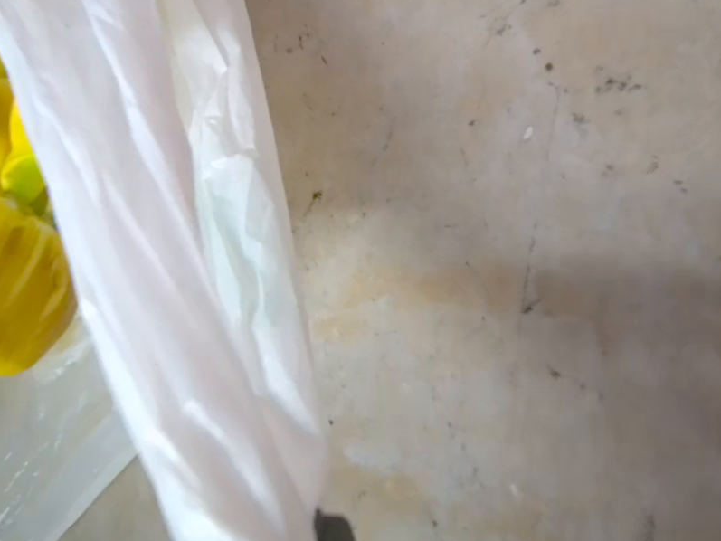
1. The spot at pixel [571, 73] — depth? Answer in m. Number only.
0.159
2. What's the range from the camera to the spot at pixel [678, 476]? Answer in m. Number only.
0.138
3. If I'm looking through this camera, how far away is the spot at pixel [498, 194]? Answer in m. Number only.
0.164
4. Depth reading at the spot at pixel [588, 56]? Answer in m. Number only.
0.157
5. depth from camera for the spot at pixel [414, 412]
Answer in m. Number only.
0.167
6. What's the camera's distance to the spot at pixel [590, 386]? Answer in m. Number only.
0.148
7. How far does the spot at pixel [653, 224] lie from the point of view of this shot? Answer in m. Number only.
0.146
